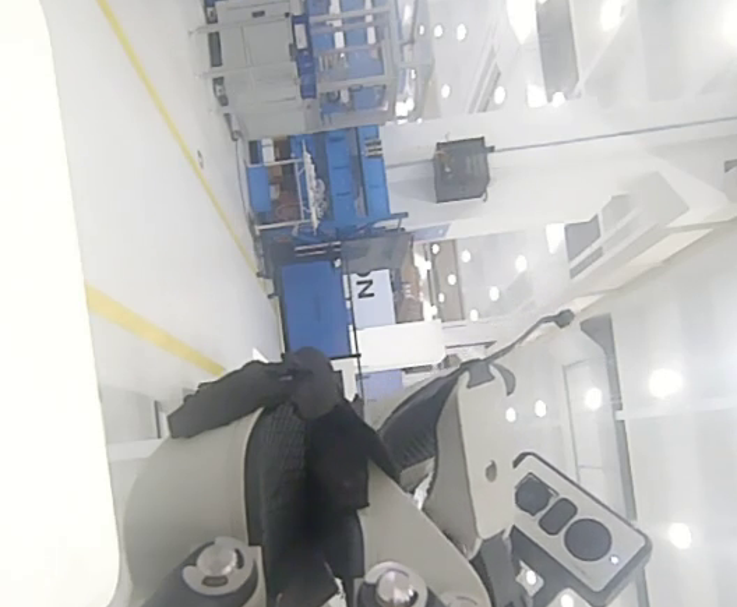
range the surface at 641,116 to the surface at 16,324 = 6.087 meters
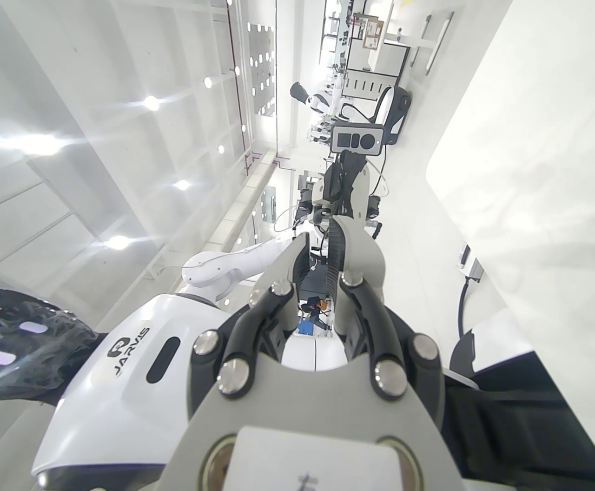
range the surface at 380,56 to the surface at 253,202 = 5.289 meters
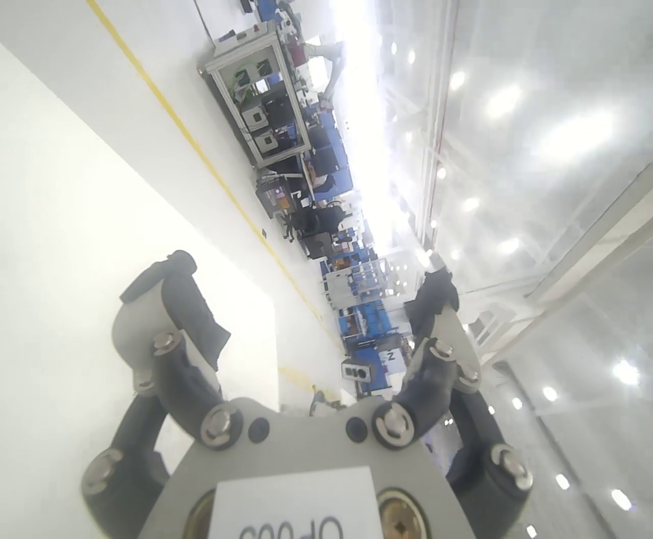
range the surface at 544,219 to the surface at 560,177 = 0.788 meters
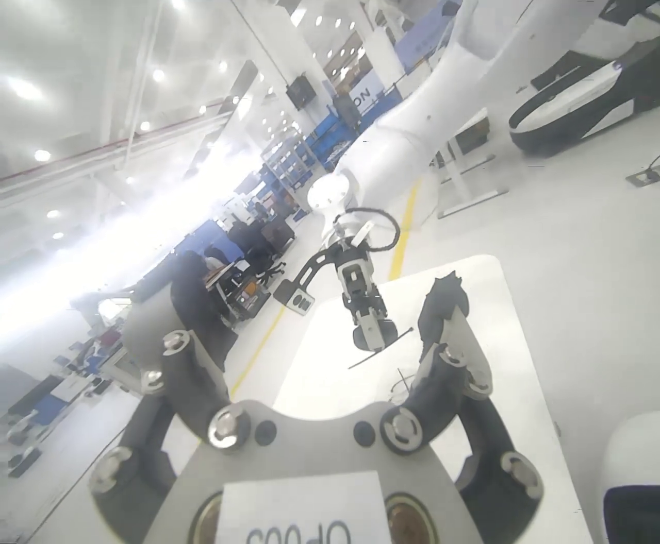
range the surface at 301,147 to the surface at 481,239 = 5.206 meters
